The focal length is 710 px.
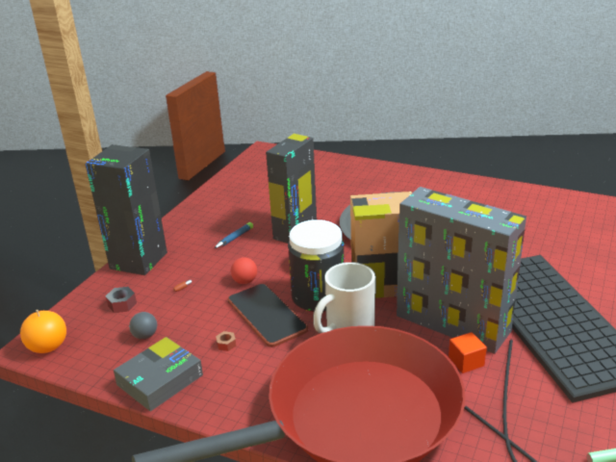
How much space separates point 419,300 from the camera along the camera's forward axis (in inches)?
39.87

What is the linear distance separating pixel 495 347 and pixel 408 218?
0.215 metres

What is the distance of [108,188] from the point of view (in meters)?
1.106

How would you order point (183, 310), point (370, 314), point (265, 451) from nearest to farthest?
1. point (265, 451)
2. point (370, 314)
3. point (183, 310)

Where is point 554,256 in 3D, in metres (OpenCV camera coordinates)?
(0.413, 0.043, 1.171)

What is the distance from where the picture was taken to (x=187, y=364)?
37.14 inches

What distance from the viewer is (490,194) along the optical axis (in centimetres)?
136.2

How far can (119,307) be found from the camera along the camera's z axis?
3.578 ft

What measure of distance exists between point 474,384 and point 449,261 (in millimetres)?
165

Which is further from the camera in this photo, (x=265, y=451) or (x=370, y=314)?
(x=370, y=314)

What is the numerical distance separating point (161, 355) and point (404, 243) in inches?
14.46

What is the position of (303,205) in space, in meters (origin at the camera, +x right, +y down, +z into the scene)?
(-0.007, -0.045, 1.239)

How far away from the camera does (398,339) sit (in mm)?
955

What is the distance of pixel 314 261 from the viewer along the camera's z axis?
101.8 centimetres

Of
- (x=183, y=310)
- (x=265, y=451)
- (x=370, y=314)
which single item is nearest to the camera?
(x=265, y=451)

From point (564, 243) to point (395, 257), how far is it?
0.344 meters

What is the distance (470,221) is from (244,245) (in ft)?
1.536

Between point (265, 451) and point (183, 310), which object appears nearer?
point (265, 451)

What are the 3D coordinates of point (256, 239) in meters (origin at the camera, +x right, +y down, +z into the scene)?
(-0.092, 0.015, 1.261)

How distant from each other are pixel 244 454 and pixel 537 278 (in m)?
0.532

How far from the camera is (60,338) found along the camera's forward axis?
100.7 centimetres

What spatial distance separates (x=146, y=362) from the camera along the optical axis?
95.1cm
